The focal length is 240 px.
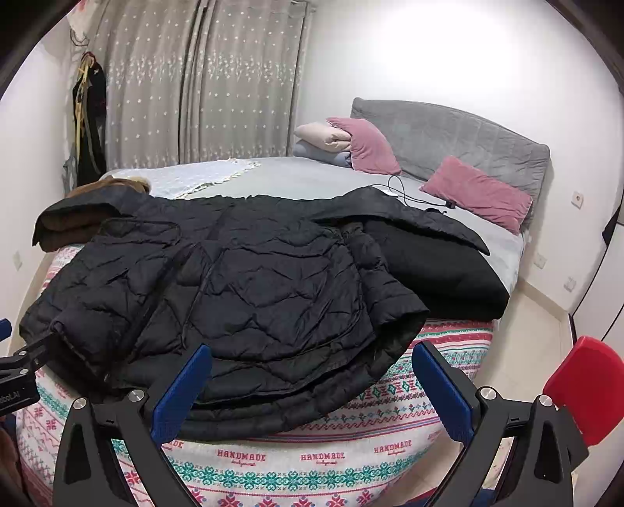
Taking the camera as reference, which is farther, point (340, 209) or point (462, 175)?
point (462, 175)

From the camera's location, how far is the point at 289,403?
0.185m

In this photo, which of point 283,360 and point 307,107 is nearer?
point 283,360

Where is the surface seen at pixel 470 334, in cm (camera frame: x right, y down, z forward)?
(25.5, 9.5, 32.0)

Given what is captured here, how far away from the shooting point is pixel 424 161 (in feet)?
5.602

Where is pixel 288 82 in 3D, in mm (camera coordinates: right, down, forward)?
(-330, -2638, 2506)

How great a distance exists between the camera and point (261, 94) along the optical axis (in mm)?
2410

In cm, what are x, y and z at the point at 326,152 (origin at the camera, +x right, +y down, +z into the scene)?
(11.1, -97.4, 173.8)

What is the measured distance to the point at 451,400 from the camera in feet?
0.255

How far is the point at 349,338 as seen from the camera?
23.7 cm

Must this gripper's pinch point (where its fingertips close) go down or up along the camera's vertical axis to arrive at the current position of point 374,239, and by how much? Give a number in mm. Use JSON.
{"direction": "up", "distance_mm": 97}

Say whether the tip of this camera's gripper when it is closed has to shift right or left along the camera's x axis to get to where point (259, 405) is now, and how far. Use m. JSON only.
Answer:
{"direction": "left", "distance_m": 0.046}

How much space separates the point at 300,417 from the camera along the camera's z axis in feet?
0.579

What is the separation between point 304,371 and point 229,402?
7.3 centimetres

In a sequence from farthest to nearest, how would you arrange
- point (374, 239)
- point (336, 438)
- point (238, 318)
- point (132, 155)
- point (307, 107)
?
point (307, 107) > point (132, 155) > point (374, 239) > point (238, 318) > point (336, 438)

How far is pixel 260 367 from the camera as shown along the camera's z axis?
0.694 ft

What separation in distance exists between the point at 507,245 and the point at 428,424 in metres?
1.028

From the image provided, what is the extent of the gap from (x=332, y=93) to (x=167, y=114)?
1.953m

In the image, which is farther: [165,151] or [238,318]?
[165,151]

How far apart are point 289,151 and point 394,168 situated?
6.321 feet

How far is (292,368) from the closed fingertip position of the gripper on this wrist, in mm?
95

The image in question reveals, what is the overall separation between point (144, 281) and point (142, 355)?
84 mm

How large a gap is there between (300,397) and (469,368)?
24.7 centimetres

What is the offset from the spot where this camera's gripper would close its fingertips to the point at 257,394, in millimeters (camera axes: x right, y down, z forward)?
(-47, 64, 56)

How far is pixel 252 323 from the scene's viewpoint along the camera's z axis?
0.254m

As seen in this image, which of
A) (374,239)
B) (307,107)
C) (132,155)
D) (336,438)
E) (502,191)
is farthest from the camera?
(307,107)

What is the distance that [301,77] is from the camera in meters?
2.544
